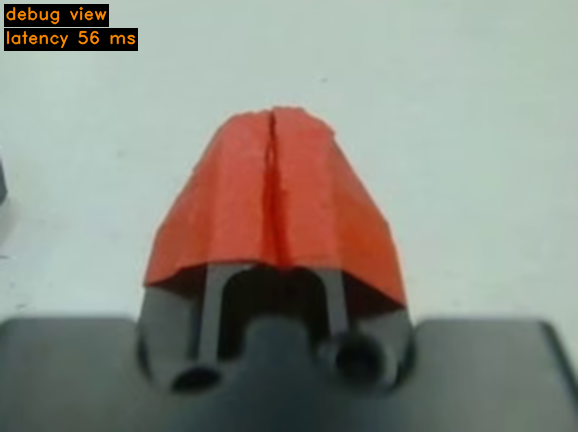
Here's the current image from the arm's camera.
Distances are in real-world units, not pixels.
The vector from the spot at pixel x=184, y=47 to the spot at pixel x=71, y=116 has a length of 9 cm.
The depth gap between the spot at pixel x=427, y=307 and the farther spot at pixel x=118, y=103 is 8 cm.
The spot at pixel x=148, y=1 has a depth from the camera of 38 cm.
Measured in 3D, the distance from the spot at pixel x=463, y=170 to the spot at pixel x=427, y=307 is 8 cm.
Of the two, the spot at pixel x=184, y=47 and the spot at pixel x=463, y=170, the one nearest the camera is the spot at pixel x=463, y=170.
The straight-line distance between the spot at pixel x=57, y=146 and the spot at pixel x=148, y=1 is 17 cm.
